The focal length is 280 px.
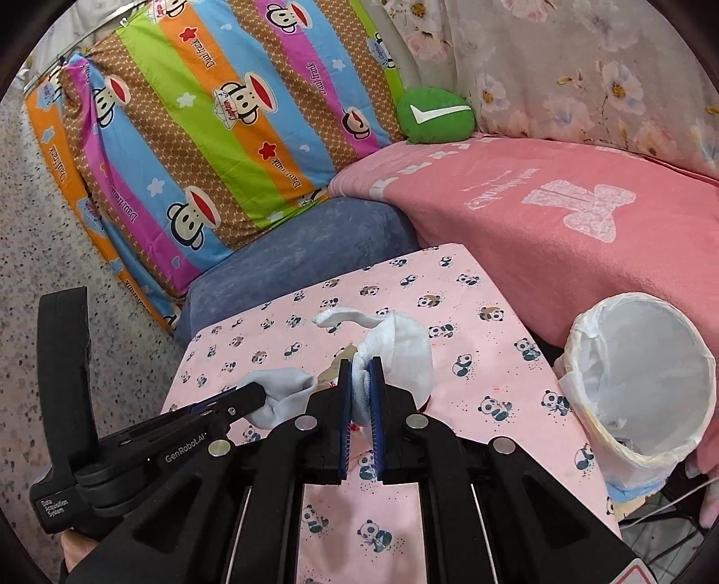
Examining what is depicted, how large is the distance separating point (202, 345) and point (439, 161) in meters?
0.870

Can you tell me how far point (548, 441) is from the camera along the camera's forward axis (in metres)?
0.201

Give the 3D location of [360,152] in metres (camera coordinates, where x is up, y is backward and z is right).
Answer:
(0.623, -1.041, -0.003)

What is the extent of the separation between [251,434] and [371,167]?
3.188 ft

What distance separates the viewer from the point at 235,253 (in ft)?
3.116

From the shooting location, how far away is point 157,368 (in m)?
0.706

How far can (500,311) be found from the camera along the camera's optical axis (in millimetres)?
348

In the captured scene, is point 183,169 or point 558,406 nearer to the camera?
point 558,406

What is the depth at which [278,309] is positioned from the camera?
545 mm

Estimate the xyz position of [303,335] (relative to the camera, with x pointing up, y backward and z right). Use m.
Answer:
(-0.054, -0.454, -0.096)

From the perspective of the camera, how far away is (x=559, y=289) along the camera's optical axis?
39.3cm

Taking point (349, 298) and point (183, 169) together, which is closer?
point (349, 298)

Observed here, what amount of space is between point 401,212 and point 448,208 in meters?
0.247

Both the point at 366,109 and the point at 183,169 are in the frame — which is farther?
the point at 366,109

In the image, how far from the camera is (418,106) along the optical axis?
0.982 m

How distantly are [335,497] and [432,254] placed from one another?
0.434 meters

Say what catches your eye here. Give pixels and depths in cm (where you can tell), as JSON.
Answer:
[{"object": "white sock", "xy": [400, 355], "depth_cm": 14.0}, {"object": "lined bin", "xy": [647, 382]}]

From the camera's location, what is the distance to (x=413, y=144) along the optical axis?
107.5cm
